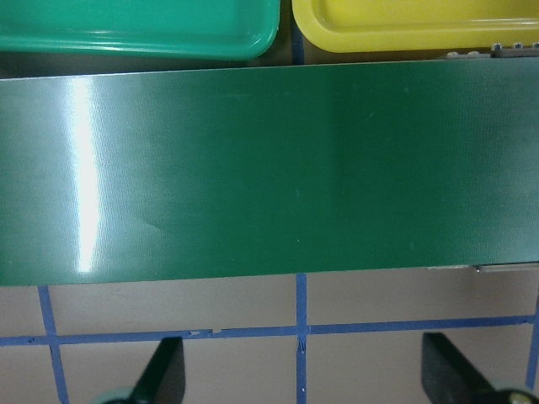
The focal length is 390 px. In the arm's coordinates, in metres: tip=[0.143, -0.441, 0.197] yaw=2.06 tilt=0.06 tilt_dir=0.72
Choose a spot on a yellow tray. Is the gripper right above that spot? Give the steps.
Yellow tray: at (339, 25)
Where the gripper would land: (284, 249)
Offset right in the picture: about 0.050 m
Offset up in the picture: about 0.171 m
Picture right, in the arm's axes = (cos(yaw), sin(yaw)) = (cos(2.06), sin(2.06)) = (-0.470, 0.883)
Picture up, in the arm's axes = (-sin(yaw), cos(yaw)) = (-0.883, -0.470)
Move = offset right * picture right + offset up * picture up = 0.050 * (-0.470, 0.883) + 0.171 * (-0.883, -0.470) = (-0.174, -0.036) m
New position = tip + move = (0.143, -0.441) + (-0.174, -0.036) = (-0.031, -0.477) m
Distance to move = sqrt((-0.174)^2 + (-0.036)^2) = 0.178 m
Lined up (within 0.02 m)? 0.178 >= 0.02, so no
